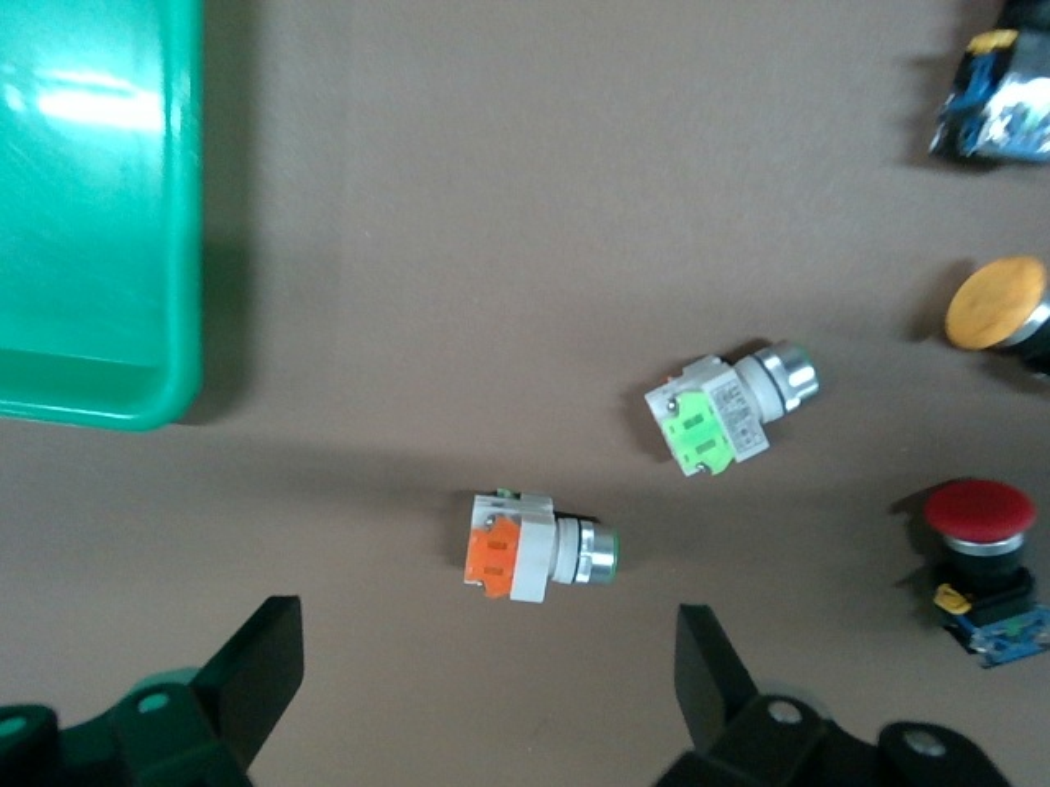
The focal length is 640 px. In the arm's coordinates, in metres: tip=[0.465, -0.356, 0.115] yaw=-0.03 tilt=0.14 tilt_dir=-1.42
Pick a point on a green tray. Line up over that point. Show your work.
Green tray: pixel (100, 74)
Going straight down, the gripper lands at: (499, 480)
Offset right in the image ≈ -0.143 m
Offset up in the image ≈ 0.165 m
Image right, in the arm's axes = (cos(yaw), sin(yaw)) = (cos(-0.03), sin(-0.03)) = (1.000, -0.030)
Image up, in the arm's axes = (-sin(yaw), cos(yaw)) = (0.030, 1.000)
Move = offset right × image right + offset up × image up = -0.143 × (1.000, -0.030) + 0.165 × (0.030, 1.000) = (-0.138, 0.169) m
Goal = tip + move = (0.465, -0.356) + (-0.138, 0.169) = (0.327, -0.187) m
Length of the move = √((-0.138)² + 0.169²) = 0.218 m
Lined up before moving (within 0.02 m)? 0.218 ≥ 0.02, so no
